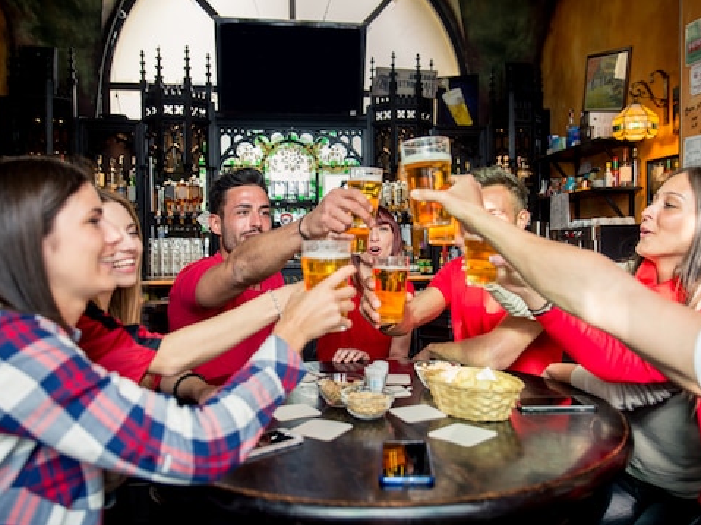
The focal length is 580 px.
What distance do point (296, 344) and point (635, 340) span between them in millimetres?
638

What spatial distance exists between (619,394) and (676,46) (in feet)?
13.4

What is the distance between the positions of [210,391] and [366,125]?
18.0ft

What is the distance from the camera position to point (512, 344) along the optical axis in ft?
6.93

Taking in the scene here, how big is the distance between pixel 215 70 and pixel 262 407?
6782 millimetres

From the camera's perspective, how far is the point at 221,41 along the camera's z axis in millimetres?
6701

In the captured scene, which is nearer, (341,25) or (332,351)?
(332,351)

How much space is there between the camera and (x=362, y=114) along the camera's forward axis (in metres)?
6.85

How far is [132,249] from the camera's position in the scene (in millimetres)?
1716

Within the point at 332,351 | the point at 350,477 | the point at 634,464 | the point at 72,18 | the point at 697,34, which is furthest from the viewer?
the point at 72,18

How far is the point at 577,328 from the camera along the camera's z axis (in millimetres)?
1620

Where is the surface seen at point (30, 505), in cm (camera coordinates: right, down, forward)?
(-55, 42, 104)

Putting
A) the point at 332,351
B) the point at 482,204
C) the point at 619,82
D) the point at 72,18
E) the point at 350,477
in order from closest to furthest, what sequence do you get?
the point at 350,477 < the point at 482,204 < the point at 332,351 < the point at 619,82 < the point at 72,18

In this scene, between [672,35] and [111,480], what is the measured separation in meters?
5.22

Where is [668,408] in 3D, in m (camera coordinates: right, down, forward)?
(0.94, 0.43, 1.71)

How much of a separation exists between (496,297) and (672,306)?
848 mm

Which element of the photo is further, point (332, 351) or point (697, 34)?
point (697, 34)

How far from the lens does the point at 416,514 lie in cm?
106

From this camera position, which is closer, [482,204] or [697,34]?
[482,204]

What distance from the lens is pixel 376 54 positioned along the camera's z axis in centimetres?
773

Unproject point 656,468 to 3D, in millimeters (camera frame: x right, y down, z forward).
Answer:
(908, 612, 1717)

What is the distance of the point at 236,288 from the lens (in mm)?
2164

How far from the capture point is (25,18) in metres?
6.54
